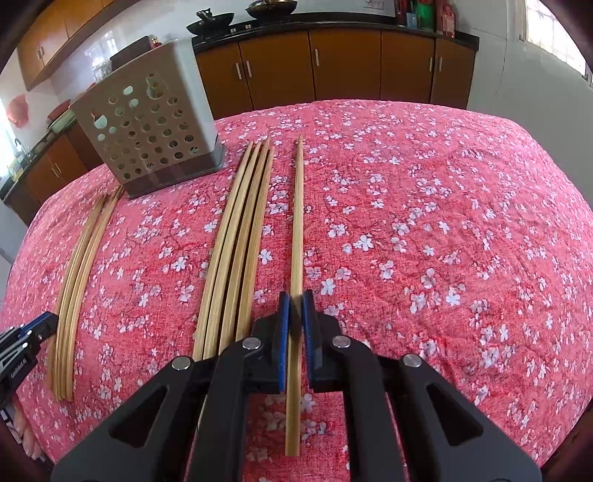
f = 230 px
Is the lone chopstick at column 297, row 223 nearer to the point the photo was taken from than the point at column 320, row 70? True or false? True
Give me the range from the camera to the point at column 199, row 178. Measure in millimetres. 215 mm
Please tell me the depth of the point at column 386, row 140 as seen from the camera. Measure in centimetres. 22.1 cm
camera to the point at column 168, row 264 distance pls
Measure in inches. 6.0 in
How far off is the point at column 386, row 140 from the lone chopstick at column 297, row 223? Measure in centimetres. 15.2 cm
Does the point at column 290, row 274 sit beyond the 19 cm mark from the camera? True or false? False
